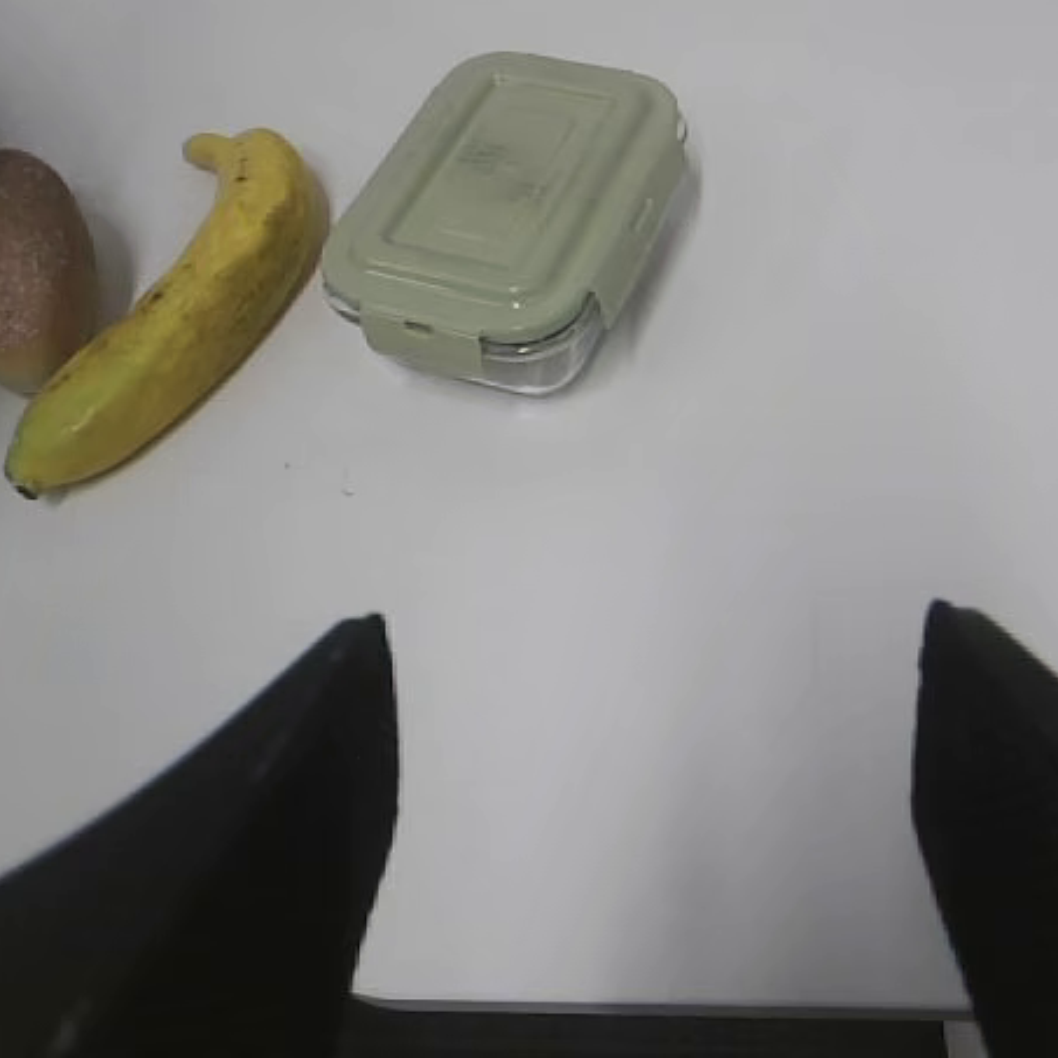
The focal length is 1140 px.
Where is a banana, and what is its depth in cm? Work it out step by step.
Pixel: (141, 374)
Edges: (83, 479), (287, 143)
Size in the image = sqrt((287 - 83)^2 + (479 - 143)^2) = 393 px
Physical size: about 14.6 cm
Depth = focal length * physical size / size in the image = 1140 * 14.6 / 393 = 42.4 cm
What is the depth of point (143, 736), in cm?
35.4
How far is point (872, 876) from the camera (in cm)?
31.9
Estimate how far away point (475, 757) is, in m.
0.343
